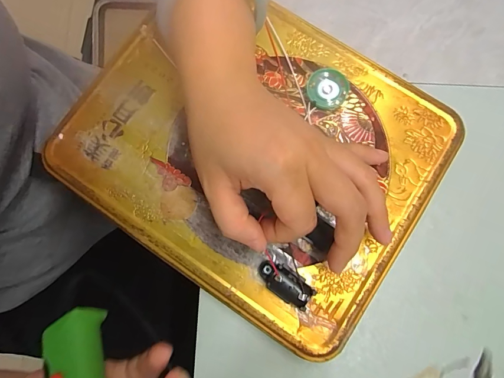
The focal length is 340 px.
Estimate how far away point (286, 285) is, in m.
0.196
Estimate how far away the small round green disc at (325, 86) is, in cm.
23.1
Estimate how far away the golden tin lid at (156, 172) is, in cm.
22.7
